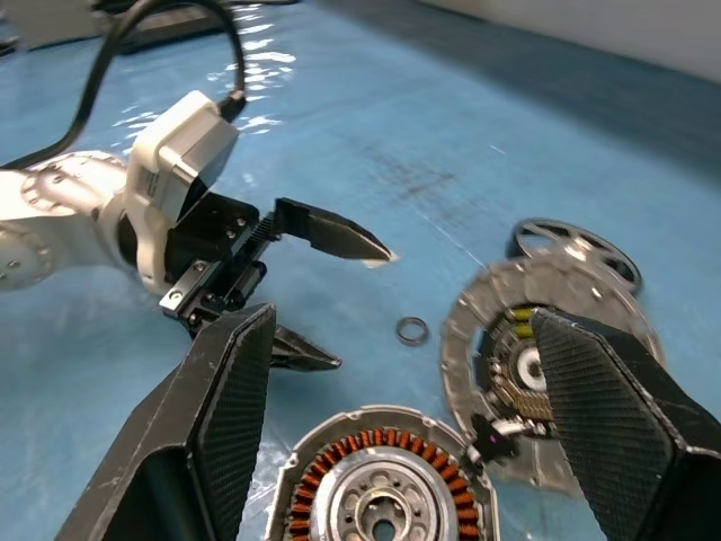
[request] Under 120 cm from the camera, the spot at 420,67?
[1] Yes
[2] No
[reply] 1
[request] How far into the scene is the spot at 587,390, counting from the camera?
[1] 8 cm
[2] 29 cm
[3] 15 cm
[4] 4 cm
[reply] 1
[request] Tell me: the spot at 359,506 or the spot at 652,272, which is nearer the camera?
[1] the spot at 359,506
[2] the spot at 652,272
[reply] 1
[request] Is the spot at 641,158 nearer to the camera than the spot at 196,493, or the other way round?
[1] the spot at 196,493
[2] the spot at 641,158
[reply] 1
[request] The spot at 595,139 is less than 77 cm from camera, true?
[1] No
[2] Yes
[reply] 2
